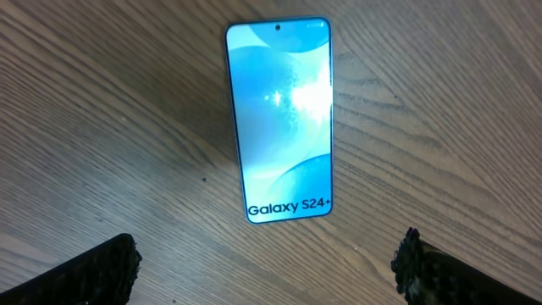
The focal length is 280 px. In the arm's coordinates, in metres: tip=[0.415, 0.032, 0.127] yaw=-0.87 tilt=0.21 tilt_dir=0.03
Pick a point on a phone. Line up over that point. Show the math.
Phone: pixel (279, 58)
Where the gripper would land: (249, 150)
Error right in the image ≈ 0.023 m
Error up in the image ≈ 0.067 m
Image right, in the arm's axes = (cos(yaw), sin(yaw)) = (cos(-0.87), sin(-0.87)) = (0.645, -0.764)
Image up, in the arm's axes = (-sin(yaw), cos(yaw)) = (0.764, 0.645)
Move = error right × image right + error up × image up = 0.023 × (0.645, -0.764) + 0.067 × (0.764, 0.645) = (0.066, 0.026) m
Goal = tip + move = (0.415, 0.032) + (0.066, 0.026) = (0.481, 0.058) m
Distance to move = √(0.066² + 0.026²) = 0.071 m
Lined up already (within 0.02 m)? 0.071 ≥ 0.02, so no
